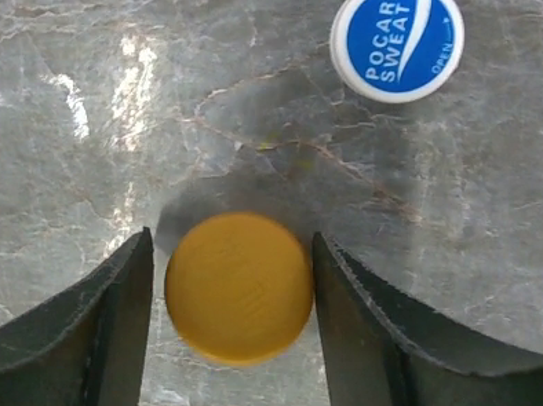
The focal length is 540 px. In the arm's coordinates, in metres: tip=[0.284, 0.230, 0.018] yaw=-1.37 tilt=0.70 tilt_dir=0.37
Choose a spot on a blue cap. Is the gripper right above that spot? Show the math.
Blue cap: at (398, 29)
Where the gripper would land: (234, 246)
Offset right in the image ~ 0.040 m
Offset up in the image ~ 0.057 m
Image right, in the arm's axes = (cos(yaw), sin(yaw)) = (cos(-1.37), sin(-1.37)) = (0.199, -0.980)
Image up, in the arm's axes = (-sin(yaw), cos(yaw)) = (0.980, 0.199)
Move = offset right * image right + offset up * image up = 0.040 * (0.199, -0.980) + 0.057 * (0.980, 0.199) = (0.064, -0.028) m
Goal = tip + move = (0.284, 0.230) + (0.064, -0.028) = (0.348, 0.202) m
Length of the move = sqrt(0.064**2 + (-0.028)**2) = 0.070 m
Lined up (within 0.02 m)? 0.070 >= 0.02, so no
